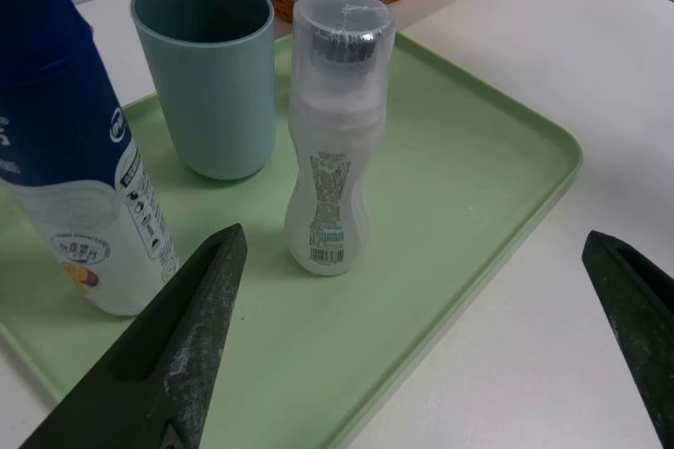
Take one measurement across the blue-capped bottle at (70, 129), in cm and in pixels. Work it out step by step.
True size ≈ 4.9 cm
Opposite edges: (2, 179), (116, 96)
Apparent size = √((116 - 2)² + (179 - 96)²) = 141 px
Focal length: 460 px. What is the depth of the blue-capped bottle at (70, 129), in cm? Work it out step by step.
Distance = focal length × true size / apparent size = 460 × 4.9 / 141 = 16.0 cm
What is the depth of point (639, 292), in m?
0.10
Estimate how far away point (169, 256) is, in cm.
23.5
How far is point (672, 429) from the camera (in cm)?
8.8
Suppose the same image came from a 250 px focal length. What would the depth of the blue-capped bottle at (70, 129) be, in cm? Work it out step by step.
Distance = focal length × true size / apparent size = 250 × 4.9 / 141 = 8.7 cm
